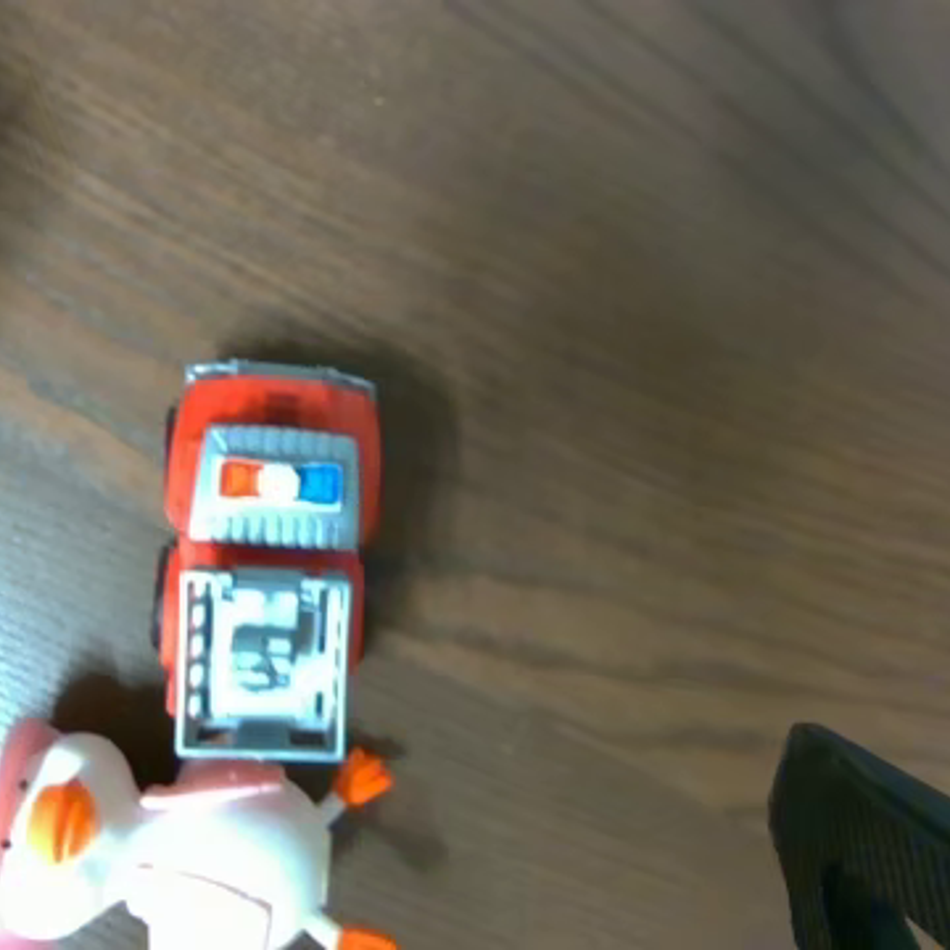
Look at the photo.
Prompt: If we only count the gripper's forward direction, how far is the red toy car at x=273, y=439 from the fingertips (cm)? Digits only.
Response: 12.1

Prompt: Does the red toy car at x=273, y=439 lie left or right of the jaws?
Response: left

